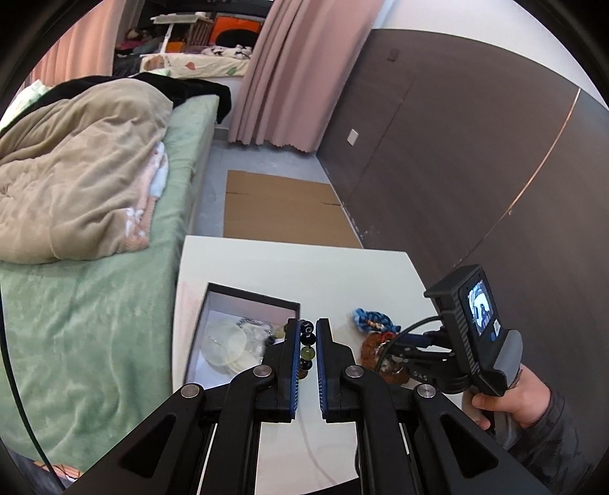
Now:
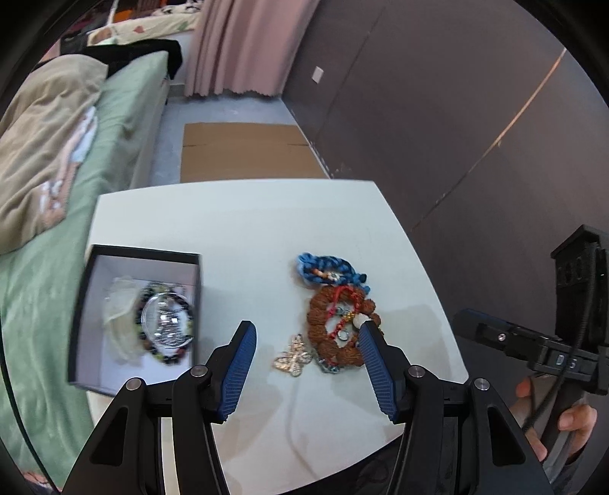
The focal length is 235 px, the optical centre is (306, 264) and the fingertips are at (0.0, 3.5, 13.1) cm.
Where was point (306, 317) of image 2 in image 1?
[360, 354]
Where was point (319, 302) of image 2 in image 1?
[369, 344]
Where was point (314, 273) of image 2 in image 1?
[367, 323]
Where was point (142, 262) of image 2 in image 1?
[247, 303]
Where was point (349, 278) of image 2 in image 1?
[389, 328]
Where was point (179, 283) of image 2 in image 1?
[270, 322]
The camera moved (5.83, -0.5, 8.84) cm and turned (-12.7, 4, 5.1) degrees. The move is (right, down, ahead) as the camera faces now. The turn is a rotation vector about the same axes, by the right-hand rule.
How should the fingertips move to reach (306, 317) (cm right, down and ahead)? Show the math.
Match in image 1: (360, 354)
Lens distortion: too large to triangulate
Depth: about 22.3 cm
Right of the camera = (x - centre x) * depth / focal length = (306 - 306) * 22.3 / 235 = 0.0 cm
Down from the camera = (y - centre y) * depth / focal length = (317 - 264) * 22.3 / 235 = 5.0 cm
Offset = (right, down, depth) - fingertips = (0.0, 5.0, 22.3) - (0.0, 3.5, 13.1) = (0.0, 1.5, 9.2) cm
Would the fingertips close on that exact spot? no
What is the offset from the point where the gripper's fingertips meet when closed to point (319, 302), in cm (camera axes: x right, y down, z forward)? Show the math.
Match in image 1: (369, 344)
Lens distortion: too large to triangulate
Depth: about 22.9 cm
Right of the camera = (x - centre x) * depth / focal length = (319 - 306) * 22.9 / 235 = 1.3 cm
Down from the camera = (y - centre y) * depth / focal length = (302 - 264) * 22.9 / 235 = 3.7 cm
Offset = (right, down, depth) - fingertips = (1.3, 3.7, 22.9) - (0.0, 3.5, 13.1) = (1.3, 0.2, 9.8) cm
Would the fingertips close on that exact spot? no
